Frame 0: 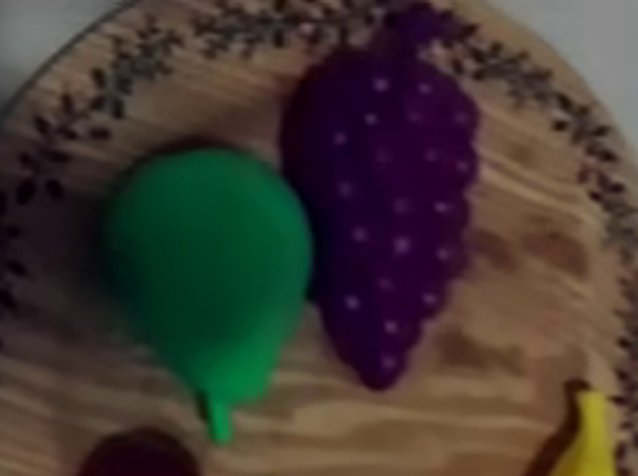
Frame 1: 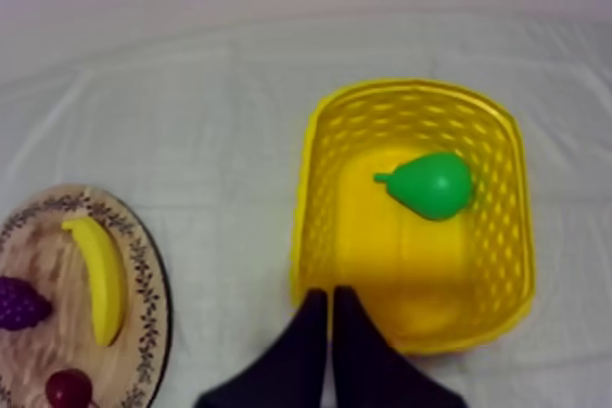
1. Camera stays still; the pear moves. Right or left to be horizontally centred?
Left.
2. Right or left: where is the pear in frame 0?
Left.
